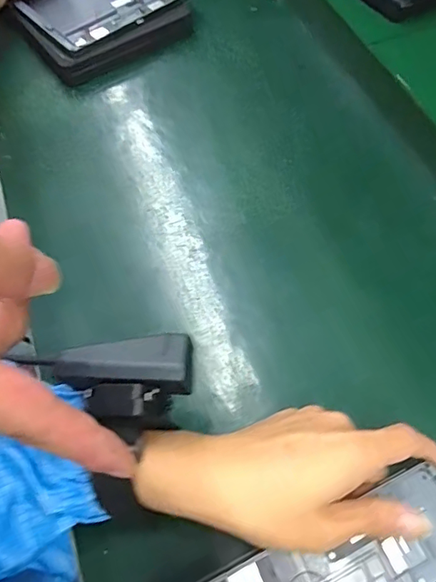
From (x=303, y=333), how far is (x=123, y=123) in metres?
0.27

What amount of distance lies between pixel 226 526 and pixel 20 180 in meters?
0.34

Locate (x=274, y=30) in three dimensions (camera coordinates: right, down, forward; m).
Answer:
(0.062, -0.289, 0.524)

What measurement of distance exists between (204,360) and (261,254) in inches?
3.84

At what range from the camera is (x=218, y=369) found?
1.126 ft

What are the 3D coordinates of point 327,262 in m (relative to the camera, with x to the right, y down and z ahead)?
(0.085, -0.022, 0.375)

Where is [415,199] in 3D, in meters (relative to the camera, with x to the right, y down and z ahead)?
(0.165, -0.077, 0.396)

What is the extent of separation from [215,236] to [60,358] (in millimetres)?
174

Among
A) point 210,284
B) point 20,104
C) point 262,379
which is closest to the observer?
point 262,379

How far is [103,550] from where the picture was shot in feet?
0.98

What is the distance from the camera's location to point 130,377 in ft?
0.84

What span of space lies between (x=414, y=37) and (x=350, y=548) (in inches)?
19.71

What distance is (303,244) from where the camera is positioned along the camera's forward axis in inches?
15.20

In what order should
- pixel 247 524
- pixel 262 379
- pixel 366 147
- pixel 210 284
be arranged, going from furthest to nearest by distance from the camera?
pixel 366 147 → pixel 210 284 → pixel 262 379 → pixel 247 524

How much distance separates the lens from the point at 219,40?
0.51m

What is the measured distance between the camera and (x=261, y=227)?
0.40 metres

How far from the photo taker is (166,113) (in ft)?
1.55

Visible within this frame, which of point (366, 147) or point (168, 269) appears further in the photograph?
point (366, 147)

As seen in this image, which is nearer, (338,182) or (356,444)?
(356,444)

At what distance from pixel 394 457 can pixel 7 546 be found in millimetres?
201

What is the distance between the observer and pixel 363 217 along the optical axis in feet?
1.29

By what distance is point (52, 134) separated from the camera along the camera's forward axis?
18.27 inches

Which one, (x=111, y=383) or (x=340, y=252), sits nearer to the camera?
(x=111, y=383)
